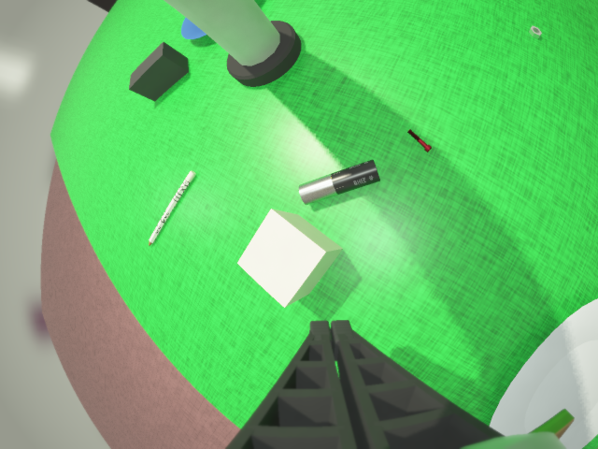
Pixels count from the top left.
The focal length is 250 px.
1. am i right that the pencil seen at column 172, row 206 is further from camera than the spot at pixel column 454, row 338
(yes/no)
Yes.
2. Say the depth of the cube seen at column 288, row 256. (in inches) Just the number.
6.7
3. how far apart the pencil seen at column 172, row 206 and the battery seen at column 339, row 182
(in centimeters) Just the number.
20.7
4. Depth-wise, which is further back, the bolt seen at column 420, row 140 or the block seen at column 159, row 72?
block
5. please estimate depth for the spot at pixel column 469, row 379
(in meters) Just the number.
0.154
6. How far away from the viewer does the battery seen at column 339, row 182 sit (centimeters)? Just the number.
19.2
